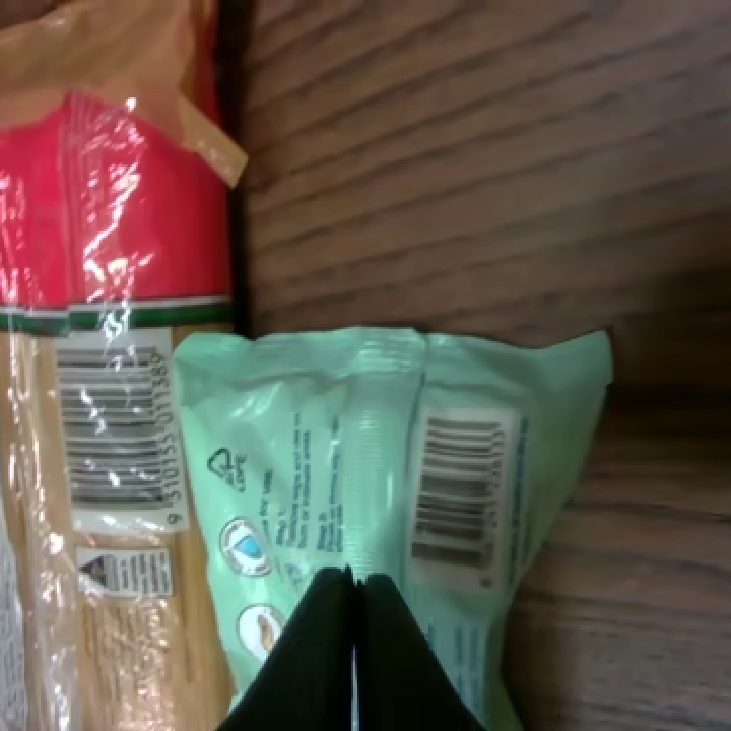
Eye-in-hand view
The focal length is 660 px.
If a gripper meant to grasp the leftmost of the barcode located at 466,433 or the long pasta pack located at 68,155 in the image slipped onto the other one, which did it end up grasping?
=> the barcode
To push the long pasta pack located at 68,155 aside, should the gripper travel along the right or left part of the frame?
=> left
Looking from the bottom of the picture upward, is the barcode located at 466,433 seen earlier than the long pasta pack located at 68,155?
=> yes
